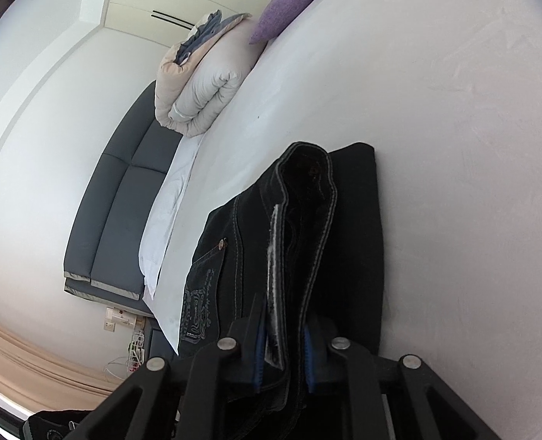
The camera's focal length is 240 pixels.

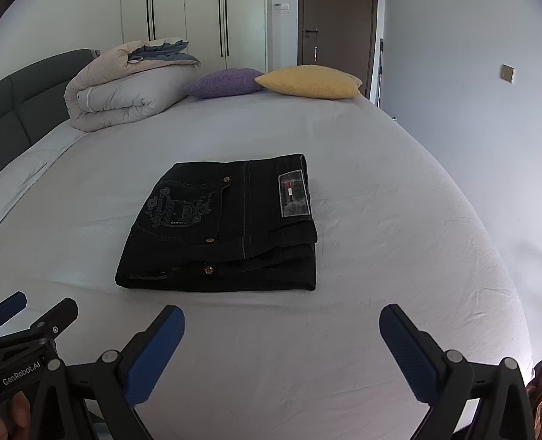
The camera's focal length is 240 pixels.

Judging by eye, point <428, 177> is 0.42 m from the camera.
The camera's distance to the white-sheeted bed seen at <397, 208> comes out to 0.34 m.
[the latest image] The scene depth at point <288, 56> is 2.86 m.
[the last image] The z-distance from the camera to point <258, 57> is 2.84 m.
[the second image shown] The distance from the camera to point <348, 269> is 0.26 m.
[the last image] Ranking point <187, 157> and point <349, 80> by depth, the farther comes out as point <349, 80>.
